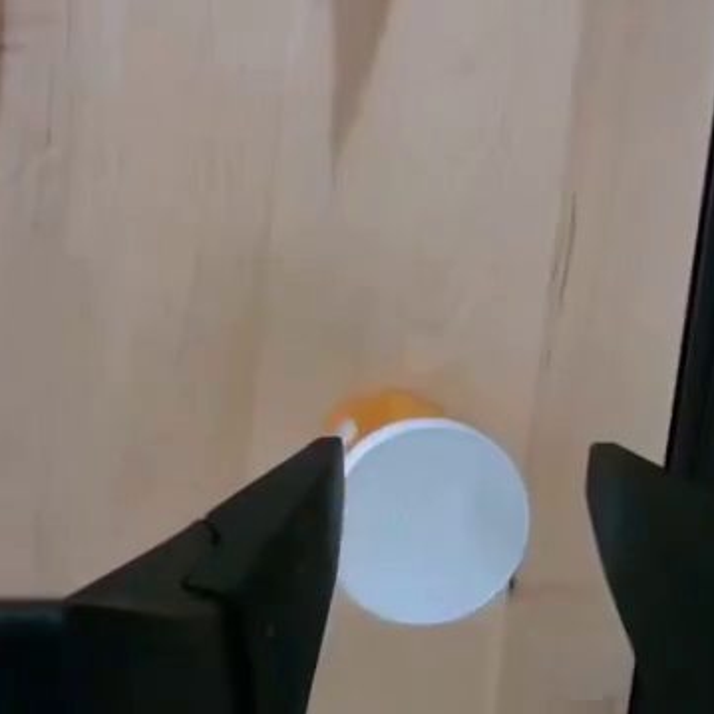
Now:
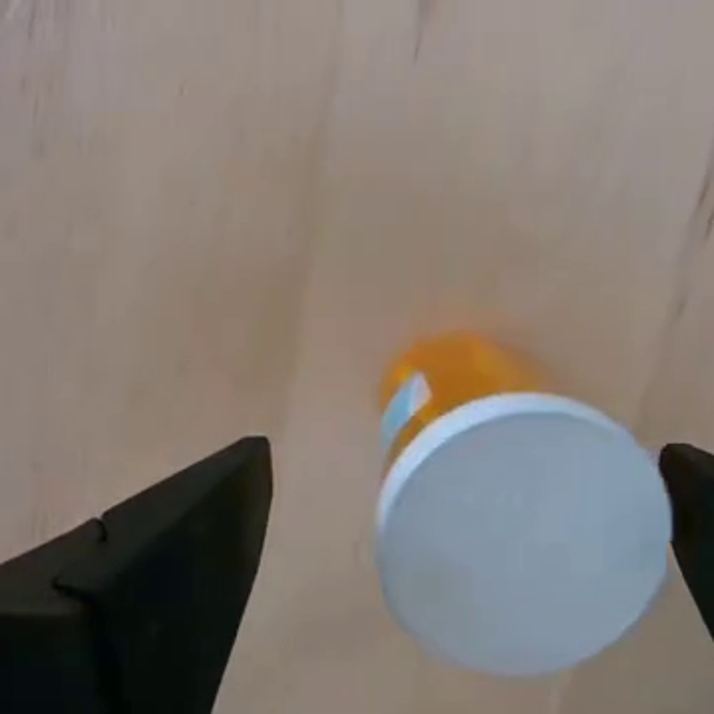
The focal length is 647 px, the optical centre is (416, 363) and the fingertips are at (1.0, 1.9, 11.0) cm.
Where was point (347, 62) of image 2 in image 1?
[282, 195]
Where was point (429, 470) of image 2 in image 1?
[357, 477]
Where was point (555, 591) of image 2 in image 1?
[452, 558]
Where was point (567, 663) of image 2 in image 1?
[464, 613]
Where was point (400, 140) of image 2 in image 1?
[325, 248]
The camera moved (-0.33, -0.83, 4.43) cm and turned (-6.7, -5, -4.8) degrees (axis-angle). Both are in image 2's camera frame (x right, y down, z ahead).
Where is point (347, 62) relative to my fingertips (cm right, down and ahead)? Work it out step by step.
In image 1: (282, 195)
Lens distortion: small
With the camera's turn undone = (282, 195) rotated by (6.7, 5, 4.8) degrees = (354, 106)
Parallax in y = 106 - 62 = 44 px
Pixels from centre = 106 - 363 = -257 px
Depth = (focal length × move down - pixels from centre × move ahead) / parallax = (647 × (-0.83) - (-257) × 4.43) / 44 = (-537.01 - (-1138.51)) / 44 = 601.5 / 44 = 13.7 cm
Right of the camera = (x - centre x) × depth / focal length = (347 - 416) × 13.7 / 647 = -1.5 cm
Down from the camera = (y - centre y) × depth / focal length = (62 - 363) × 13.7 / 647 = -6.4 cm
From the fingertips = (right, down, depth) - fingertips = (-1.5, -6.4, 13.7) - (1.0, 1.9, 11.0) = (-2.5, -8.3, 2.7) cm
Between the fingers? no
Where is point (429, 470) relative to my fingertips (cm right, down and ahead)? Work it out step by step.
In image 1: (357, 477)
Lens distortion: small
With the camera's turn undone = (357, 477) rotated by (6.7, 5, 4.8) degrees = (408, 397)
Parallax in y = 397 - 470 = -73 px
Pixels from centre = 397 - 363 = 34 px
Depth = (focal length × move down - pixels from centre × move ahead) / parallax = (647 × (-0.83) - 34 × 4.43) / (-73) = (-537.01 - 150.62) / (-73) = -687.63 / (-73) = 9.4 cm
Right of the camera = (x - centre x) × depth / focal length = (429 - 416) × 9.4 / 647 = 0.2 cm
Down from the camera = (y - centre y) × depth / focal length = (470 - 363) × 9.4 / 647 = 1.6 cm
From the fingertips = (right, down, depth) - fingertips = (0.2, 1.6, 9.4) - (1.0, 1.9, 11.0) = (-0.8, -0.3, -1.6) cm
Between the fingers? yes
